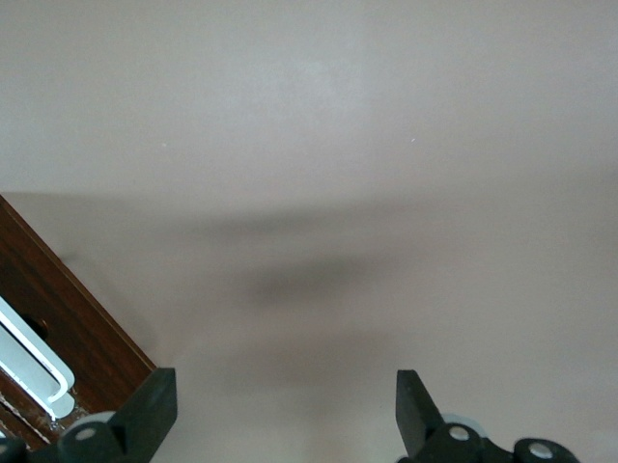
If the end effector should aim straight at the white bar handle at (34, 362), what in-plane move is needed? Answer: 28.5 cm to the left; 12.1 cm down
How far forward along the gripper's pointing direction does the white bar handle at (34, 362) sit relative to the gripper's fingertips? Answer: 22.1 cm
